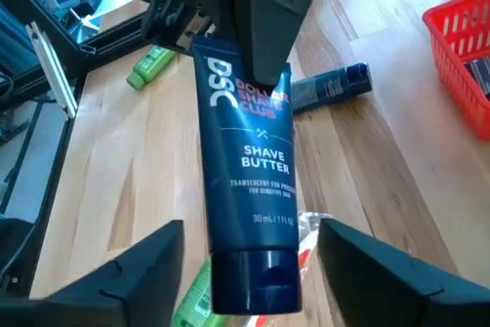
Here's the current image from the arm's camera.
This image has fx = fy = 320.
Picture a shutter sliding up over the image from the bottom. Which gets covered first: the navy tube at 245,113 or the green bottle at 197,325?
the green bottle
Stretching a string straight from the camera to each, which of the navy tube or the green bottle at 197,325 needs more string?
the green bottle
Suppose the planner flips the frame vertically. Which side, left or right, holds the red basket at 479,28?
right
Sliding the red basket at 479,28 straight sideways out of the frame, which way is the longer trip, right or left?
left
Considering only the navy tube and the green bottle at 197,325, is the navy tube in the background or the foreground?
the foreground
